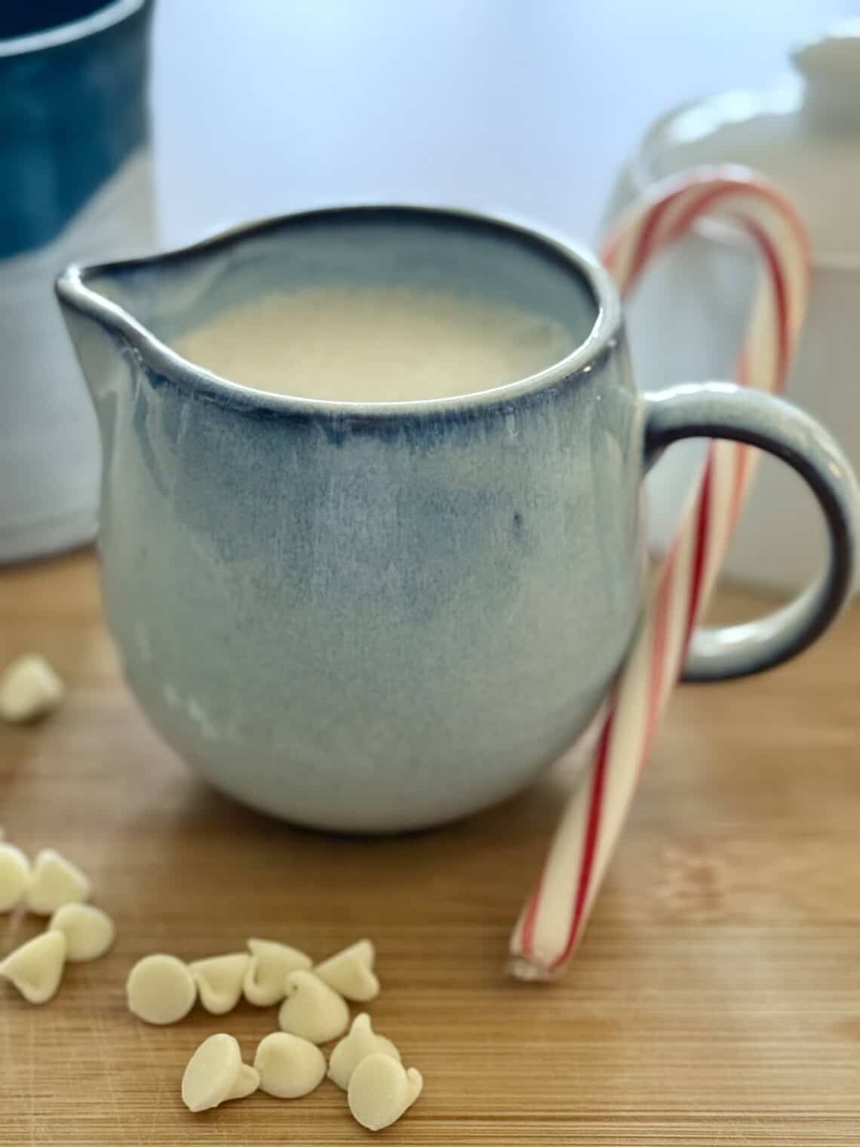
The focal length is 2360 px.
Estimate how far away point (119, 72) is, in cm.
41.4
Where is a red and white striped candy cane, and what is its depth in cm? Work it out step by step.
Pixel: (686, 551)
Edges: (554, 976), (760, 179)
Size in the image = sqrt((760 - 554)^2 + (976 - 179)^2) = 823 px
Real size: about 13.8 cm
Distance = focal length * real size / size in the image = 2360 * 13.8 / 823 = 39.6 cm
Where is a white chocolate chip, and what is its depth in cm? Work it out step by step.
Pixel: (382, 1091)
Edges: (355, 1118), (403, 1068)
Size in the image = sqrt((403 - 355)^2 + (1118 - 1068)^2) = 69 px
Real size: about 1.0 cm
Distance = focal length * real size / size in the image = 2360 * 1.0 / 69 = 34.2 cm
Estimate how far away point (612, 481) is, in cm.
35.5
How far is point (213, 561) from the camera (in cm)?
34.8
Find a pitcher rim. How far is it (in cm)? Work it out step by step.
Pixel: (335, 406)
Edges: (59, 296), (619, 319)
Size in the image = sqrt((619 - 59)^2 + (319 - 296)^2) = 560 px
Real size: about 8.3 cm
Distance = focal length * real size / size in the image = 2360 * 8.3 / 560 = 35.0 cm
